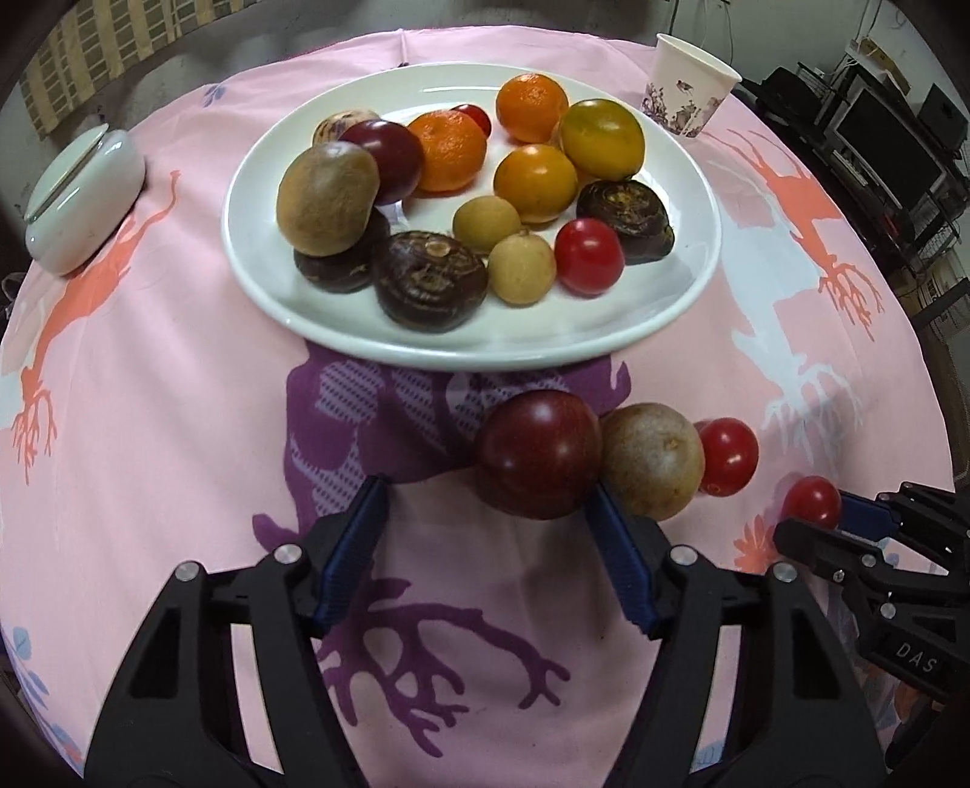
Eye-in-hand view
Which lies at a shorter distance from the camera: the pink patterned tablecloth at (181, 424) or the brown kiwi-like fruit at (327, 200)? the brown kiwi-like fruit
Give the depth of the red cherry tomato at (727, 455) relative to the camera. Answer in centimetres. about 11.4 centimetres
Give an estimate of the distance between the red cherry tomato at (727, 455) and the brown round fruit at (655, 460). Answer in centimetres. about 3.7 centimetres
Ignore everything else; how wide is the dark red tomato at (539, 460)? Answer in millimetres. about 37 millimetres
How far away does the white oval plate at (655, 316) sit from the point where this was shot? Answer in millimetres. about 117 millimetres
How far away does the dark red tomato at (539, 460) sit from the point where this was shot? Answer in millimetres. about 97 millimetres
